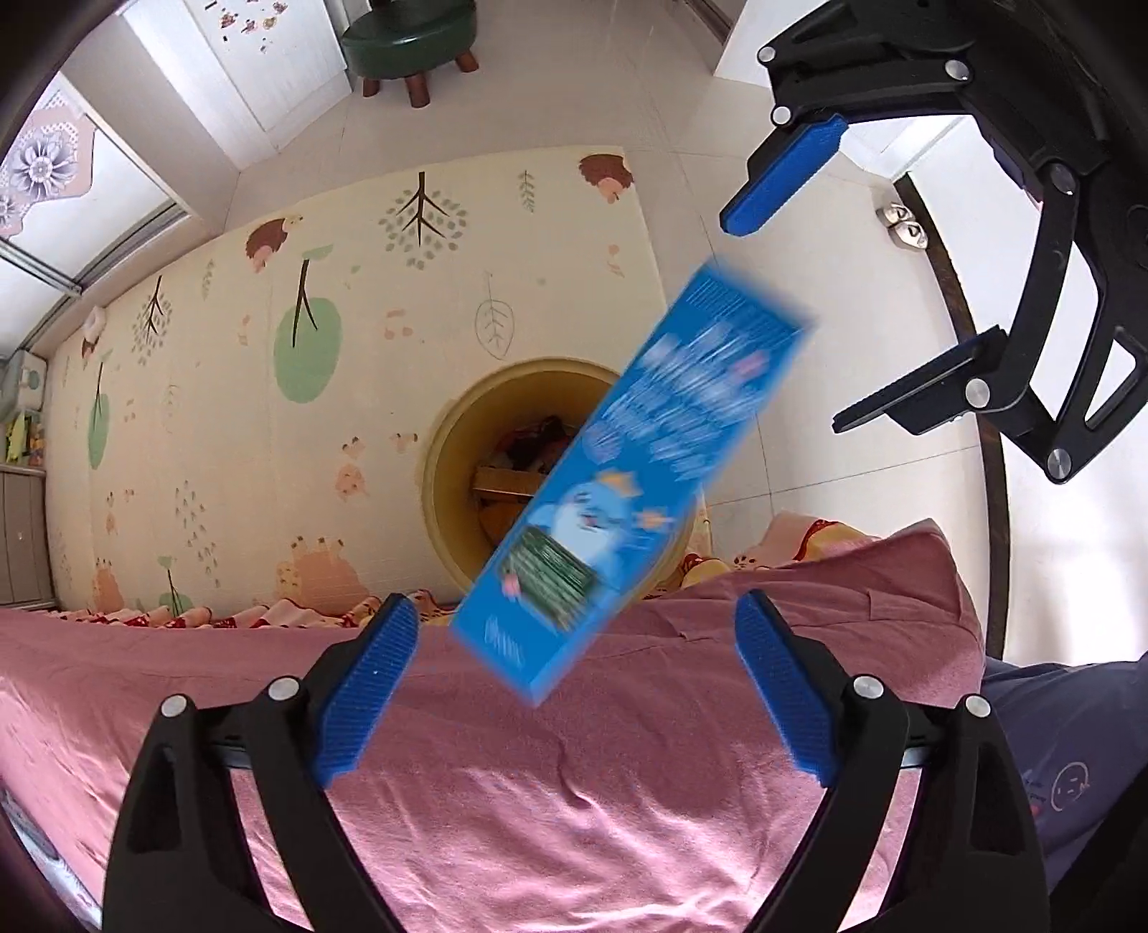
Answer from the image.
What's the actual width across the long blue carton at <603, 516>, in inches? 1.9in
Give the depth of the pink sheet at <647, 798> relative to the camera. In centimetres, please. 18.7cm
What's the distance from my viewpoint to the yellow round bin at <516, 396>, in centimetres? 50.9cm
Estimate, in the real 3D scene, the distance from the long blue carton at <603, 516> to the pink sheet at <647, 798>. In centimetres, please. 16.1cm
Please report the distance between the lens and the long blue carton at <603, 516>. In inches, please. 6.1in
